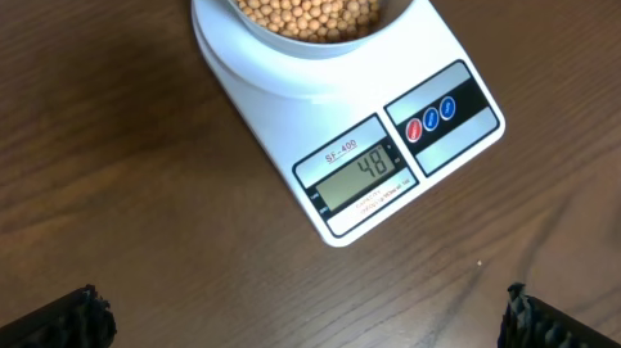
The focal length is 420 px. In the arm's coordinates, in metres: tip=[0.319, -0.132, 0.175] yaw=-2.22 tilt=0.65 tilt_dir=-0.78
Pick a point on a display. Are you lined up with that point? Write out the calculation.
Display: at (370, 168)
Spot straight below the gripper: (279, 274)
Offset right in the image: about 0.056 m
Offset up in the image: about 0.068 m
Image right, in the arm's axes = (cos(yaw), sin(yaw)) = (cos(-2.22), sin(-2.22)) = (-0.605, -0.797)
Image up, in the arm's axes = (-sin(yaw), cos(yaw)) = (0.797, -0.605)
Move = offset right * image right + offset up * image up = 0.056 * (-0.605, -0.797) + 0.068 * (0.797, -0.605) = (0.020, -0.086) m
New position = tip + move = (0.319, -0.132) + (0.020, -0.086) = (0.339, -0.218) m
Length of the move = sqrt(0.020^2 + (-0.086)^2) = 0.088 m
Lined up (within 0.02 m)? 0.088 >= 0.02, so no
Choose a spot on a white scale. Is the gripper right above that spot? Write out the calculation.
White scale: at (370, 120)
Spot straight below the gripper: (279, 274)
Offset right in the image: about 0.056 m
Offset up in the image: about 0.099 m
Image right, in the arm's axes = (cos(yaw), sin(yaw)) = (cos(-2.22), sin(-2.22)) = (-0.605, -0.797)
Image up, in the arm's axes = (-sin(yaw), cos(yaw)) = (0.797, -0.605)
Move = offset right * image right + offset up * image up = 0.056 * (-0.605, -0.797) + 0.099 * (0.797, -0.605) = (0.045, -0.105) m
New position = tip + move = (0.319, -0.132) + (0.045, -0.105) = (0.364, -0.237) m
Length of the move = sqrt(0.045^2 + (-0.105)^2) = 0.114 m
Lined up (within 0.02 m)? 0.114 >= 0.02, so no
